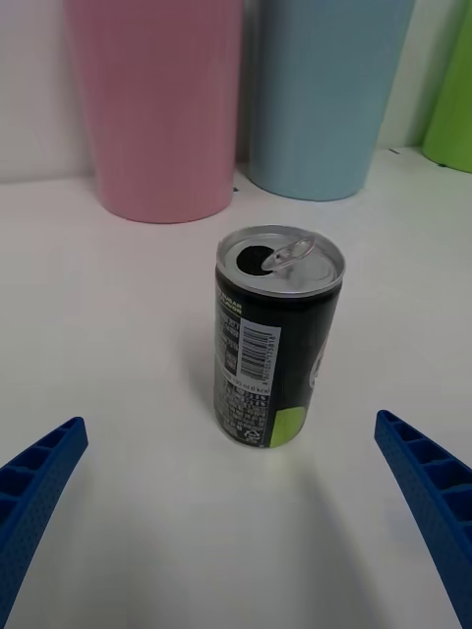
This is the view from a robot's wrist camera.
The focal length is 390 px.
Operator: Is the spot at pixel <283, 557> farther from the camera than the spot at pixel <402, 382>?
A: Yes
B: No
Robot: B
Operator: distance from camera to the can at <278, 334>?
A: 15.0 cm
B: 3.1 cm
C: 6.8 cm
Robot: A
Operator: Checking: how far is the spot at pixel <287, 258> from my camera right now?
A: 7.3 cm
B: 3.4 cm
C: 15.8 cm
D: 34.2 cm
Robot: C
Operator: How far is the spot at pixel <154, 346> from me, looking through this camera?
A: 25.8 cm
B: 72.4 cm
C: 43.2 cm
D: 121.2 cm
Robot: A
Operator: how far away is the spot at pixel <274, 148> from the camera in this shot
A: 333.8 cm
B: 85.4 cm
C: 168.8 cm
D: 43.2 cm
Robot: D
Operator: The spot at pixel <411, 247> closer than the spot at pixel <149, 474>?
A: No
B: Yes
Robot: A
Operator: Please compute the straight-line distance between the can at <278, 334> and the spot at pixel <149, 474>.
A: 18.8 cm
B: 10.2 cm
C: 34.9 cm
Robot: B
